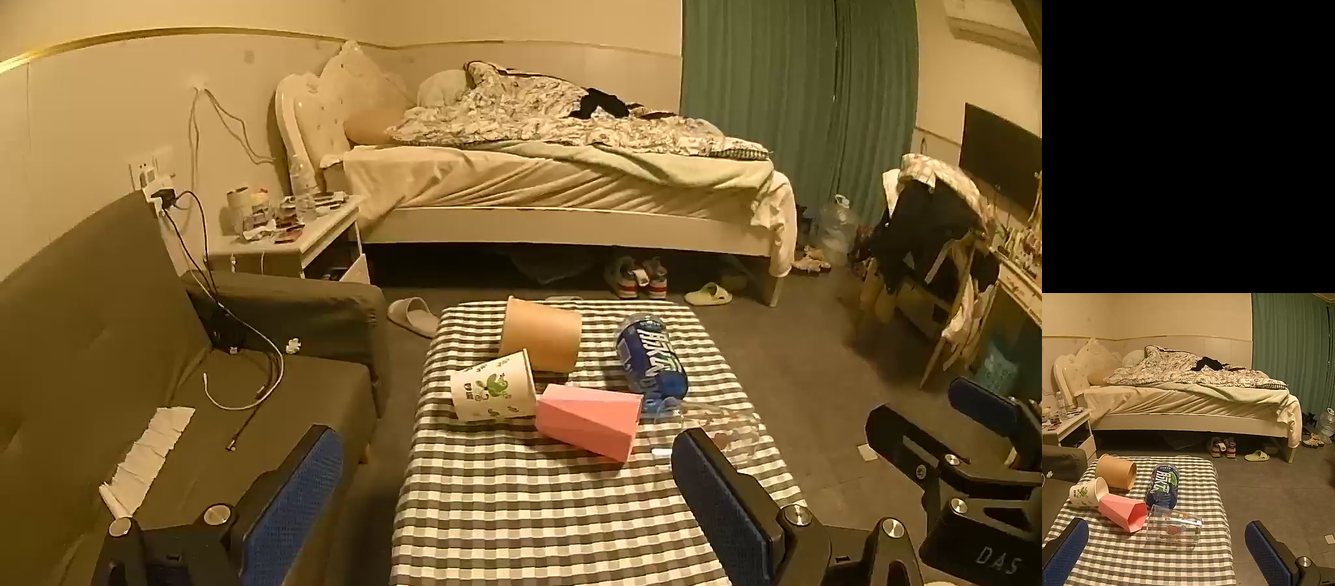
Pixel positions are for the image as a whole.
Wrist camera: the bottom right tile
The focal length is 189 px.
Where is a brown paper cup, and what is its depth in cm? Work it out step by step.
Pixel: (1116, 471)
Edge pixels: (1111, 487), (1120, 457)
Size in pixels = √((1120 − 1111)² + (487 − 457)²) = 31 px
True size ≈ 7.8 cm
Distance = focal length × true size ÷ size in pixels = 189 × 7.8 ÷ 31 = 47.6 cm
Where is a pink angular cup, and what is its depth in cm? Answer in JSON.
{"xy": [1123, 511], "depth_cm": 34.6}
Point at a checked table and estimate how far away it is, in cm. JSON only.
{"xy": [1144, 581], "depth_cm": 27.9}
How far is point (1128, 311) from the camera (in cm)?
208.0
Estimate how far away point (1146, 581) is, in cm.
27.9
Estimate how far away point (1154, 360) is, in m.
1.662
